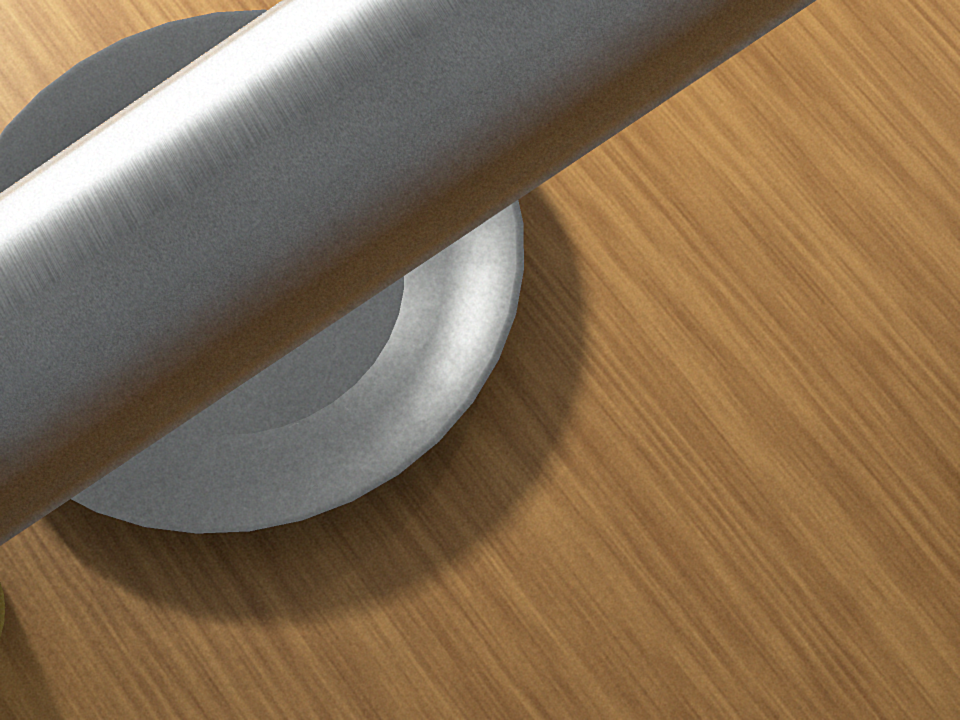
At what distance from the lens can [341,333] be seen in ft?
3.244

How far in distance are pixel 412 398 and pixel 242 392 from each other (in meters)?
0.064

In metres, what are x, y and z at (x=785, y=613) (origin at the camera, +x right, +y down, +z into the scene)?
(0.104, 0.086, 0.933)

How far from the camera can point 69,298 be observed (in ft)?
1.728

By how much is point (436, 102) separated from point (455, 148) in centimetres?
1.0

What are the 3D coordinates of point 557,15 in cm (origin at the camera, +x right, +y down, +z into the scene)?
(1.5, -6.5, 51.6)

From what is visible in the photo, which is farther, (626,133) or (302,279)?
(626,133)

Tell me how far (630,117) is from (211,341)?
93 mm

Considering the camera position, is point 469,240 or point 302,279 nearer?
point 302,279

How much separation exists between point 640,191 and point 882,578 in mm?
173

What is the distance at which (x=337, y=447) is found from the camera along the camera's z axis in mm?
961

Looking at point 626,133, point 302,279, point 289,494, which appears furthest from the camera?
point 626,133

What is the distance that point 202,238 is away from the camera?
0.524m

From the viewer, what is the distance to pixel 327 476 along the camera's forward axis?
3.120 feet

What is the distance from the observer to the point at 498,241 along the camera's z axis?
0.981 meters

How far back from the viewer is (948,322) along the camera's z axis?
0.974 metres

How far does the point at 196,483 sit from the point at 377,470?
0.214 feet

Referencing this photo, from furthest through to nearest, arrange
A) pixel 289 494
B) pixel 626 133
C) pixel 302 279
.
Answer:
pixel 626 133 > pixel 289 494 > pixel 302 279

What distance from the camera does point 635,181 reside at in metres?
1.009

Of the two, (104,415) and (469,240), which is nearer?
(104,415)

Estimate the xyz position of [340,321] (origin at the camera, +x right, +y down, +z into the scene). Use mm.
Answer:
(-50, -14, 991)

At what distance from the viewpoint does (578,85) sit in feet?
1.714

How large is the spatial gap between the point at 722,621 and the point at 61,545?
9.21 inches
